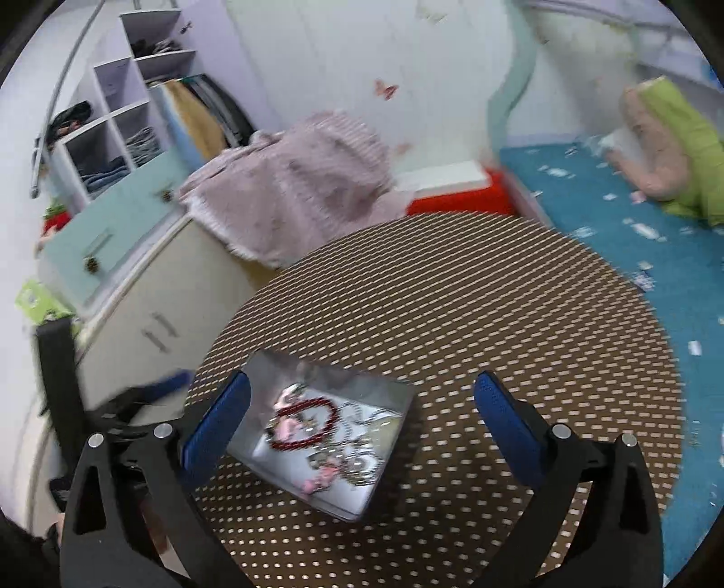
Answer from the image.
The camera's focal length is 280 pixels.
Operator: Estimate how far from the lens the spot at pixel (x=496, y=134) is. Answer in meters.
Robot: 1.172 m
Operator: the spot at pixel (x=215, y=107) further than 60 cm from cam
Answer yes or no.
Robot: Yes
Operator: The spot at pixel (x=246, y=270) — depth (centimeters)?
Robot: 116.4 cm
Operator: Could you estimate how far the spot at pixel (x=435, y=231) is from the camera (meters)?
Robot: 0.387 m
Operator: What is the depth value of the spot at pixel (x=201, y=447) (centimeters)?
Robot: 6.4 cm
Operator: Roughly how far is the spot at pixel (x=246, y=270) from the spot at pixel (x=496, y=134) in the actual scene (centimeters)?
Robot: 142.3 cm
